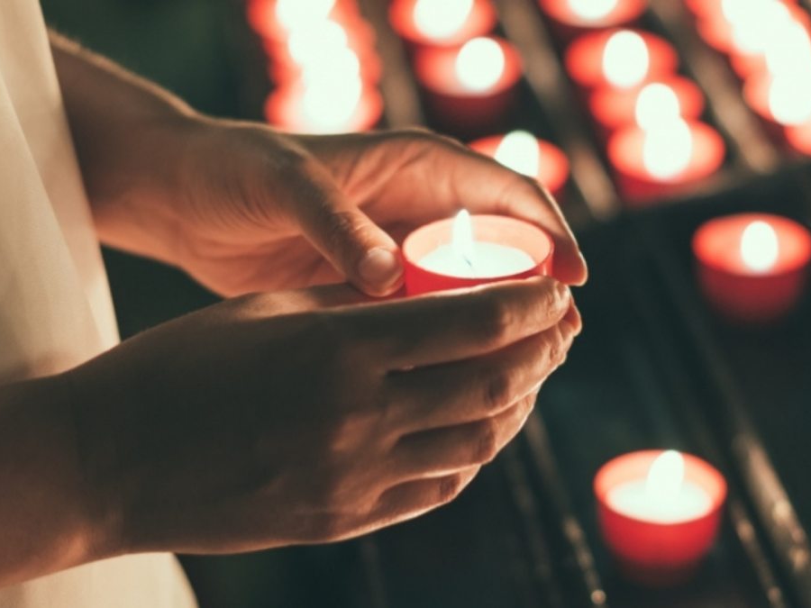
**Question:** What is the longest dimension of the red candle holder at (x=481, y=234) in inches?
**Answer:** 2.0 inches

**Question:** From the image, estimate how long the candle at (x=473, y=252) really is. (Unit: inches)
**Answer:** 2.0 inches

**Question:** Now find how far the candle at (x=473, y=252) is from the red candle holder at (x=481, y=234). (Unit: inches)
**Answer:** 0.4 inches

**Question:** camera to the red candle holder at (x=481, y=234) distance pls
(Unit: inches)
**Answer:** 23.3 inches

